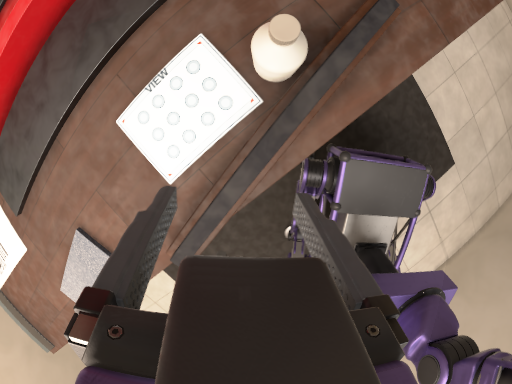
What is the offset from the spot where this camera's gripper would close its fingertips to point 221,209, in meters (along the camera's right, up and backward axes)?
(-0.041, -0.022, -0.222)

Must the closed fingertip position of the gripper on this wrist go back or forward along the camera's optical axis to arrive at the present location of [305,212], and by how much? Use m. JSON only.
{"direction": "back", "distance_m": 0.022}

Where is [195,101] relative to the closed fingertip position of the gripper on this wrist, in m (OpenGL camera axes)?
(-0.086, 0.155, -0.214)

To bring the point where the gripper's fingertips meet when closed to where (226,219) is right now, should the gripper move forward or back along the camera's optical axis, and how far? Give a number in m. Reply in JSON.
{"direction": "forward", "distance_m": 0.252}

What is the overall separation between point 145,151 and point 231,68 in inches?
8.19

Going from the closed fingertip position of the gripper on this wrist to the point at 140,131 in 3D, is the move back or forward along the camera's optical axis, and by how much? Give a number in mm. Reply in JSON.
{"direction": "forward", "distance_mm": 231}

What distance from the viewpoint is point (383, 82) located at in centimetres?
36.6

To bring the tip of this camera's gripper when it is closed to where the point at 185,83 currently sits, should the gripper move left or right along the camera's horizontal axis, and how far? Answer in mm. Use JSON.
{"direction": "left", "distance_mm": 103}

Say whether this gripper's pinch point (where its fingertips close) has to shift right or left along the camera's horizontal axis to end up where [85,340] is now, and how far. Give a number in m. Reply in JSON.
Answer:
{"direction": "left", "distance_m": 0.034}

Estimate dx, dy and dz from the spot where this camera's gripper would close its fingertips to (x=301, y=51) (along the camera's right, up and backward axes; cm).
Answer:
(6.6, 16.7, -8.1)

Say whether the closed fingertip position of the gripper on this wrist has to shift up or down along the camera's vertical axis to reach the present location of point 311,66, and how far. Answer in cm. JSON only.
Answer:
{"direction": "up", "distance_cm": 19.5}

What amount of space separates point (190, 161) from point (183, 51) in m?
0.191

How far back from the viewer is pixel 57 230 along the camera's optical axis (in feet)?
1.582

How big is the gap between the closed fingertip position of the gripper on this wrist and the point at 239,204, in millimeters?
244

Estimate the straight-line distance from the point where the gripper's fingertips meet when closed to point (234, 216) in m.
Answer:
1.113

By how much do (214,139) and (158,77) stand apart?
14.8 centimetres

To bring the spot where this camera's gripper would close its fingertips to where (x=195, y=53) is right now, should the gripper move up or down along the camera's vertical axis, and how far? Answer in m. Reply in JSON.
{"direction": "up", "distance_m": 0.233}

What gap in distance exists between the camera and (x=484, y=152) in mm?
1108

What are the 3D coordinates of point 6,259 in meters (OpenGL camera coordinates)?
(-0.885, -0.239, -0.536)

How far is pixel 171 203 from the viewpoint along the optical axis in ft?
0.475
